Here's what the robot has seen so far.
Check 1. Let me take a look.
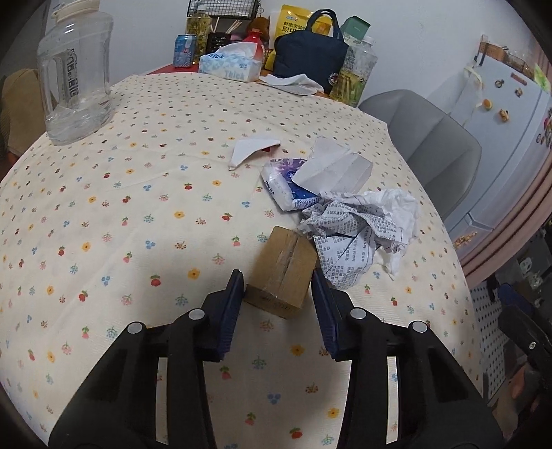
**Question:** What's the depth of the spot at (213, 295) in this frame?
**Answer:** around 9 cm

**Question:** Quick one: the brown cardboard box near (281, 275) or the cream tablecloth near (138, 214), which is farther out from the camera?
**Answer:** the cream tablecloth

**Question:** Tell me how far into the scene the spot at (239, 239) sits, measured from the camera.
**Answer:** around 15 cm

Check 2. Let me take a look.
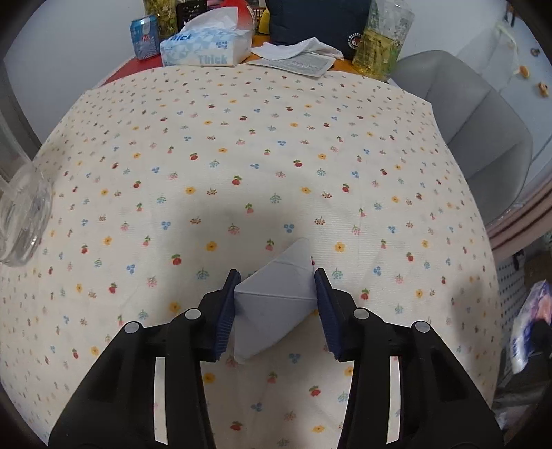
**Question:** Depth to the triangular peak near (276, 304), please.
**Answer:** around 10 cm

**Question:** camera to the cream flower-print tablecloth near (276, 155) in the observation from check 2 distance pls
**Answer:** around 18 cm

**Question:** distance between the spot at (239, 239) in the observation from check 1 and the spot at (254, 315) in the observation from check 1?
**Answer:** around 6 cm

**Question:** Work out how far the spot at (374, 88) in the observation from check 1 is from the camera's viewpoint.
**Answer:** around 80 cm

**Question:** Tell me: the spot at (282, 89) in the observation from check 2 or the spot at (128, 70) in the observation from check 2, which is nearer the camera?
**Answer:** the spot at (282, 89) in the observation from check 2

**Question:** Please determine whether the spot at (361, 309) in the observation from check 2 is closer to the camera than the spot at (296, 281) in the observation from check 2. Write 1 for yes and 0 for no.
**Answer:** 1

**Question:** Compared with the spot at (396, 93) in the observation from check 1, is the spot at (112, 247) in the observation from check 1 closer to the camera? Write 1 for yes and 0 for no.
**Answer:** 1

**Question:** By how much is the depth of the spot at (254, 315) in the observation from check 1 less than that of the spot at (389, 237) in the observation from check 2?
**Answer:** 4 cm

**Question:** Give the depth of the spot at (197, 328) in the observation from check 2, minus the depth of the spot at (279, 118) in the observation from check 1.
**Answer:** -24 cm

